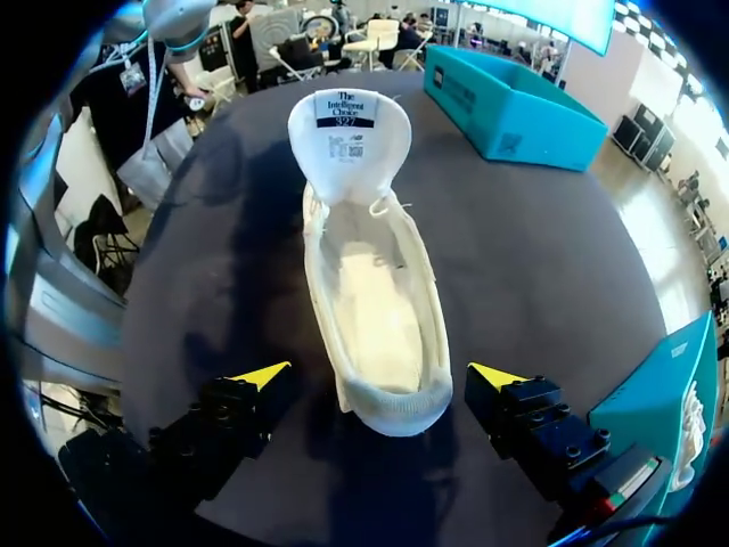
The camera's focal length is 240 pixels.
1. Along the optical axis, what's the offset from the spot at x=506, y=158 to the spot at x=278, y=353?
About -5.0 inches
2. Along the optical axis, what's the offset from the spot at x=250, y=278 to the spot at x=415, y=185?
About 2.4 inches
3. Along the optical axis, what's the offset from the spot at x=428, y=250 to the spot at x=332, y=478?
About -4.0 inches
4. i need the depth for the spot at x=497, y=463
About 6.4 inches
